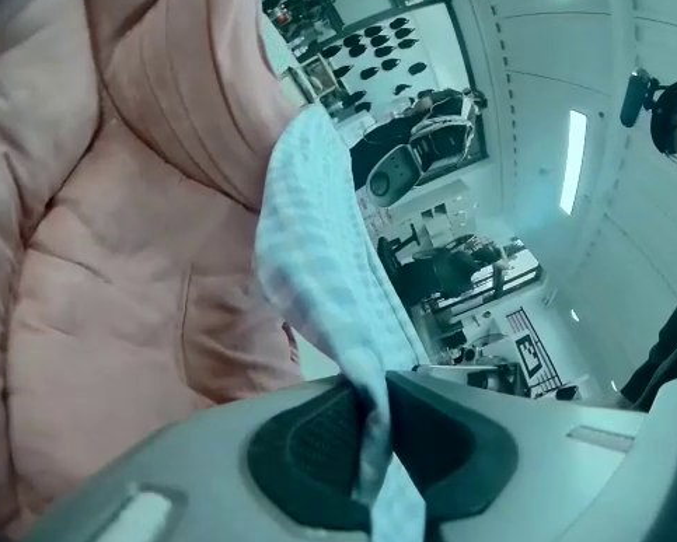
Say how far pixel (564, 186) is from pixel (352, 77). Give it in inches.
Best guess: 121.0 inches.
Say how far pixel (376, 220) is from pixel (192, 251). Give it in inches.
Best guess: 126.0 inches.
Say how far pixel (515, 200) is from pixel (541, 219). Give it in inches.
Best guess: 31.5 inches.
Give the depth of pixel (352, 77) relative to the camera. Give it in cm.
Roughly 235.4 centimetres.
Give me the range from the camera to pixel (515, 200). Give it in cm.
It's roughly 316.7 centimetres from the lens.
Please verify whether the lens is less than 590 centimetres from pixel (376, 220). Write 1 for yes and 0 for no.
1
